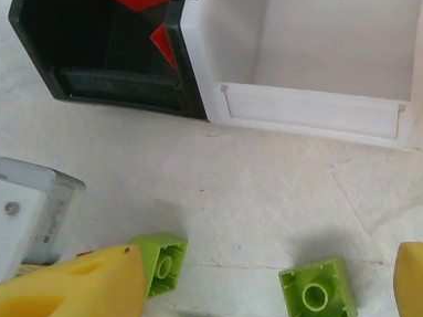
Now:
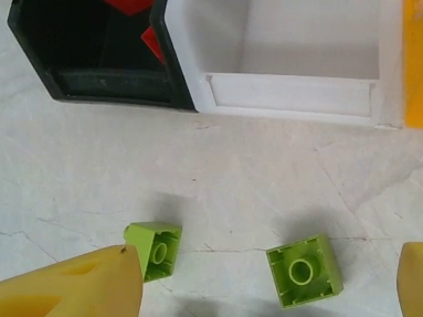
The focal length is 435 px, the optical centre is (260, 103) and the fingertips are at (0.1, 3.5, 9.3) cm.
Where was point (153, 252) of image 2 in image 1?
[158, 267]
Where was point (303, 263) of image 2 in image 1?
[317, 288]
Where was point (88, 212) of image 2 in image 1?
[88, 218]
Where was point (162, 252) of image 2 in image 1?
[167, 265]
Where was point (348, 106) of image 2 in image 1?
[373, 127]
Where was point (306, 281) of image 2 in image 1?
[320, 307]
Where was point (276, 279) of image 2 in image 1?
[288, 303]
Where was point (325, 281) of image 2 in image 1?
[340, 308]
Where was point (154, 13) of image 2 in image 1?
[168, 18]
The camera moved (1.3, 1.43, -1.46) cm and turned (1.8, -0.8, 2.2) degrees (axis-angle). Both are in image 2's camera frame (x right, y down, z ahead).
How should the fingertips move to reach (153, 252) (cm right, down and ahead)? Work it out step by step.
Match in image 1: (158, 267)
Lens distortion: small
With the camera's turn undone = (158, 267) rotated by (-1.8, 0.8, -2.2) degrees = (170, 286)
Disparity in y = 286 - 252 = 34 px
Pixels from centre = 286 - 103 = 183 px
Depth = (focal length × move down - pixels from centre × move ahead) / disparity = (435 × 1.43 - 183 × (-1.46)) / 34 = (622.05 - (-267.18)) / 34 = 889.23 / 34 = 26.2 cm
Right of the camera = (x - centre x) × depth / focal length = (153 - 260) × 26.2 / 435 = -6.4 cm
Down from the camera = (y - centre y) × depth / focal length = (252 - 103) × 26.2 / 435 = 9.0 cm
Offset = (right, down, depth) - fingertips = (-6.4, 9.0, 26.2) - (0.1, 3.5, 9.3) = (-6.5, 5.5, 16.9) cm
Would the fingertips close on that exact spot? no
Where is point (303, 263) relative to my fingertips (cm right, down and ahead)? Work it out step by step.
Match in image 1: (317, 288)
Lens distortion: small
With the camera's turn undone = (317, 288) rotated by (-1.8, 0.8, -2.2) degrees = (331, 302)
Disparity in y = 302 - 263 = 39 px
Pixels from centre = 302 - 103 = 199 px
Depth = (focal length × move down - pixels from centre × move ahead) / disparity = (435 × 1.43 - 199 × (-1.46)) / 39 = (622.05 - (-290.54)) / 39 = 912.59 / 39 = 23.4 cm
Right of the camera = (x - centre x) × depth / focal length = (303 - 260) × 23.4 / 435 = 2.3 cm
Down from the camera = (y - centre y) × depth / focal length = (263 - 103) × 23.4 / 435 = 8.6 cm
Offset = (right, down, depth) - fingertips = (2.3, 8.6, 23.4) - (0.1, 3.5, 9.3) = (2.2, 5.1, 14.1) cm
Would the fingertips close on that exact spot? no
